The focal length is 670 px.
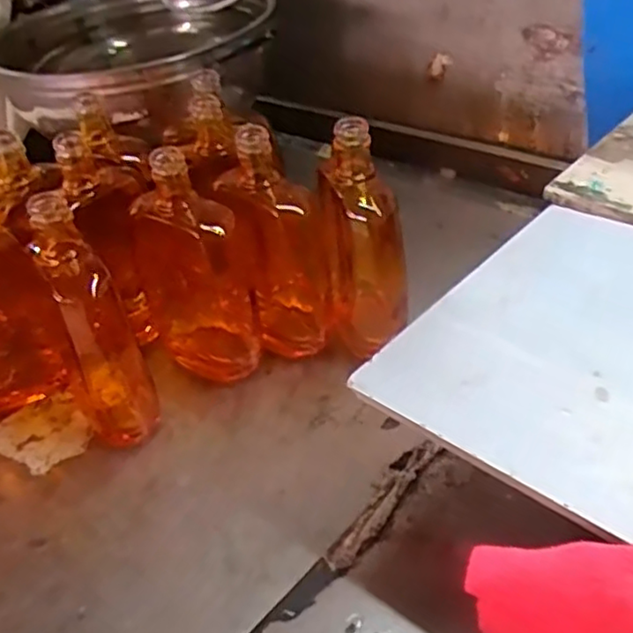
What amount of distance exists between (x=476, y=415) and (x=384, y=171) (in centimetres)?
52.5

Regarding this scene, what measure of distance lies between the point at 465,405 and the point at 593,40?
1.512ft

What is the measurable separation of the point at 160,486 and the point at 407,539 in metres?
0.180

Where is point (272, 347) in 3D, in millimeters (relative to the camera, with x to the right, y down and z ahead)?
(-37, 26, 567)

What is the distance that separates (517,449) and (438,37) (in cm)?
55.4

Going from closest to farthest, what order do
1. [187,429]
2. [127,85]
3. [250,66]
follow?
1. [187,429]
2. [127,85]
3. [250,66]

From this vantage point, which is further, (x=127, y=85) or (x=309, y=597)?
(x=127, y=85)

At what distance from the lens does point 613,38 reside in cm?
63.2

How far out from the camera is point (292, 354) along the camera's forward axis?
0.572 m

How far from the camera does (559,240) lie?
46.0cm

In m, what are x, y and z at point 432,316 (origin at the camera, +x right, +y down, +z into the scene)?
(0.072, 0.000, 0.419)

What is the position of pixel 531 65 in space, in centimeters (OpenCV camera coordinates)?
(22.3, -26.1, 69.8)

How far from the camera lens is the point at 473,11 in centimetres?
70.0

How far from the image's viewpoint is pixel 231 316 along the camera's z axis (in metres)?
0.557

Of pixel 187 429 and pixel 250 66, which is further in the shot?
pixel 250 66

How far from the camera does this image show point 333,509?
46.3 cm

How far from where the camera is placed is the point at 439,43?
74.8 centimetres

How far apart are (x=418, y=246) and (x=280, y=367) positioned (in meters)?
0.223

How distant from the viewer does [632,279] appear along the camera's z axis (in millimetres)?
419

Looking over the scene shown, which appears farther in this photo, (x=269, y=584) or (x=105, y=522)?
(x=105, y=522)

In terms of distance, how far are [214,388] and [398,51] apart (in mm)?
464

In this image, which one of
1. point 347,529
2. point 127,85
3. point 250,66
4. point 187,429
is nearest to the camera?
point 347,529

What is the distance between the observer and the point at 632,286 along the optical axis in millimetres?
415
